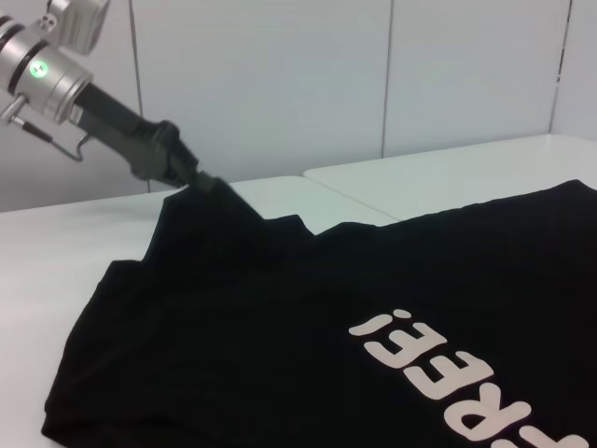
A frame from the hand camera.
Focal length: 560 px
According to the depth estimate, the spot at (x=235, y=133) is 86 cm from the camera.
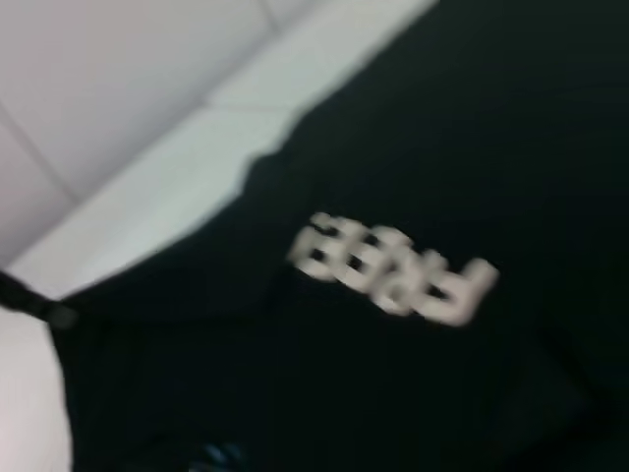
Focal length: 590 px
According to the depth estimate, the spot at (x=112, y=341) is 49 cm from the camera.
